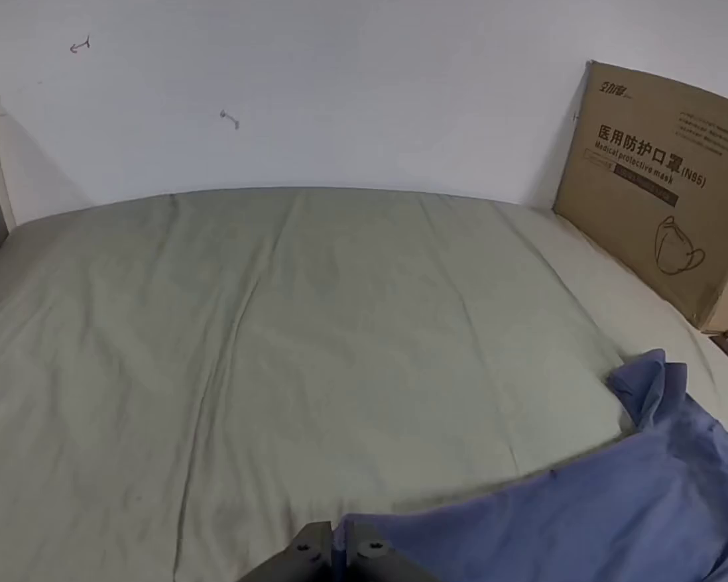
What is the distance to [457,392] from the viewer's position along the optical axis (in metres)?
0.35

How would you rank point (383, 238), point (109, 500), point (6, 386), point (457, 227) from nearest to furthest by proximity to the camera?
point (109, 500) < point (6, 386) < point (383, 238) < point (457, 227)

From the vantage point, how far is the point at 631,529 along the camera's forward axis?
0.23 metres

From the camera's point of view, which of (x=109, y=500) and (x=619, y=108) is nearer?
(x=109, y=500)

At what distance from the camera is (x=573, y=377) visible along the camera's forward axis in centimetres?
39.5

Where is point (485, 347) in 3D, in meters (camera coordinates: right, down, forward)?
(0.141, 0.061, 0.419)

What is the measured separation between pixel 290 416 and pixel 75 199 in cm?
84.8

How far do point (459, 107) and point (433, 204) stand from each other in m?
0.28

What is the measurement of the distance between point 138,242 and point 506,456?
24.54 inches

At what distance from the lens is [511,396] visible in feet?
1.16

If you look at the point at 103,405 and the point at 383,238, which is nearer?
the point at 103,405

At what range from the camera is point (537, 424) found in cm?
32.5

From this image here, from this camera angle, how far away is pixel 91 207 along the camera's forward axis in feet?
2.44

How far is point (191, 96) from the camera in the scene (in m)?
0.72

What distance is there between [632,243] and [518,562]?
0.90 metres

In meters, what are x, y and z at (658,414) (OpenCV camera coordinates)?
(0.349, 0.122, 0.341)

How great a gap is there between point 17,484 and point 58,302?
0.29 m

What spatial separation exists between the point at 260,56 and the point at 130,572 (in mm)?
899

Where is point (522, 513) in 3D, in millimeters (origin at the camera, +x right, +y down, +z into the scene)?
(126, 163, 237)

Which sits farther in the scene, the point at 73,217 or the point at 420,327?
the point at 73,217

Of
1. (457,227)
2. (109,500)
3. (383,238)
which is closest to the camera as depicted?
(109,500)

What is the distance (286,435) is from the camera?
0.28m

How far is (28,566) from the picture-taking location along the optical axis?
0.14 meters
